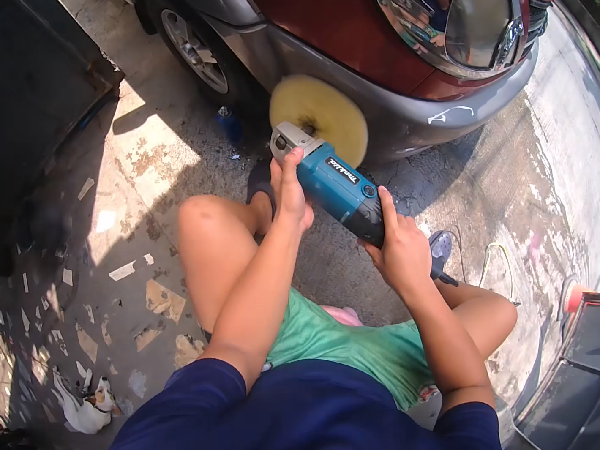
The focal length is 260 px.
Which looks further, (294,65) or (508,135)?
(508,135)

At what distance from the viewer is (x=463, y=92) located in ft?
1.274

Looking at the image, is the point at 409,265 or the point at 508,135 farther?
the point at 508,135

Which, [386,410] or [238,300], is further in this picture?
[238,300]

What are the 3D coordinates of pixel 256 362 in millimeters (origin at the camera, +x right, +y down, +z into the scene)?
(-63, 213, 359)

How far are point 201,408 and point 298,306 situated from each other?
1.054ft

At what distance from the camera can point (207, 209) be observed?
408mm

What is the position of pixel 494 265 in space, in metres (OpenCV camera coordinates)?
(0.948, 0.194, 0.996)

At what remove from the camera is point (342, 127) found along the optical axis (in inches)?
18.06

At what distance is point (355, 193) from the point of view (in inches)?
16.04

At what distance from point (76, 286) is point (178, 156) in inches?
32.13

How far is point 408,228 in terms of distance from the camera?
0.385 metres

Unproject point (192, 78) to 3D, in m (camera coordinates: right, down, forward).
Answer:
(-0.461, -0.648, 0.941)

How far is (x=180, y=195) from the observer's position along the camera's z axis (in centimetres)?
90.3

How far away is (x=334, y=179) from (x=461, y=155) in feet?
3.448

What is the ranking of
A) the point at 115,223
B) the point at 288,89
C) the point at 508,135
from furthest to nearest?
the point at 508,135
the point at 115,223
the point at 288,89

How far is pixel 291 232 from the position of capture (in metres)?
0.422

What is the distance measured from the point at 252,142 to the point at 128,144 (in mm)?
587

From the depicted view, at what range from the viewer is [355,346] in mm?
470

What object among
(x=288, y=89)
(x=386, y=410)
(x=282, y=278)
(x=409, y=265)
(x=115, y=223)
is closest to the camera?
(x=386, y=410)

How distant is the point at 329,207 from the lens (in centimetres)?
43.7

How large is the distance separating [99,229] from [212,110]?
0.711 meters

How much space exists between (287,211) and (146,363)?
0.965m
